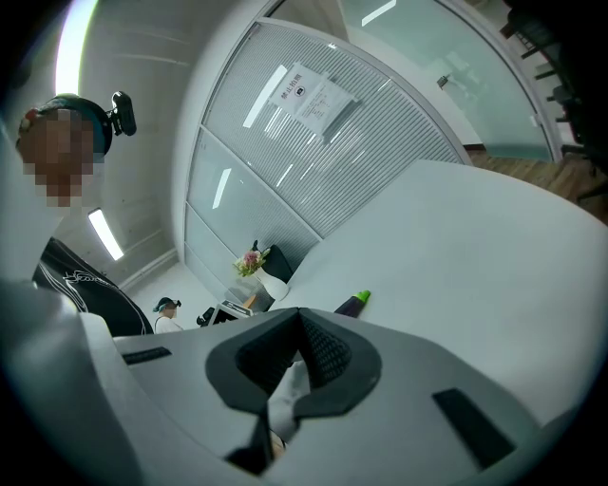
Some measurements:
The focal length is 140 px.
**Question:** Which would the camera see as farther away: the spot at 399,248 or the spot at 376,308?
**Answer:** Between the spot at 399,248 and the spot at 376,308, the more distant from the lens is the spot at 399,248.

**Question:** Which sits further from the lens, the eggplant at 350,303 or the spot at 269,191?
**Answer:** Seen from the camera, of the spot at 269,191 and the eggplant at 350,303 the further one is the spot at 269,191.

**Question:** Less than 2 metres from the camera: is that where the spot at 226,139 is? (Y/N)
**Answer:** Y

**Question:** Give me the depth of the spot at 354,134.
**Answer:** The scene depth at the spot at 354,134 is 0.722 metres.

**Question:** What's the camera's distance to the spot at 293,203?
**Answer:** From the lens, the spot at 293,203 is about 1.120 metres away.

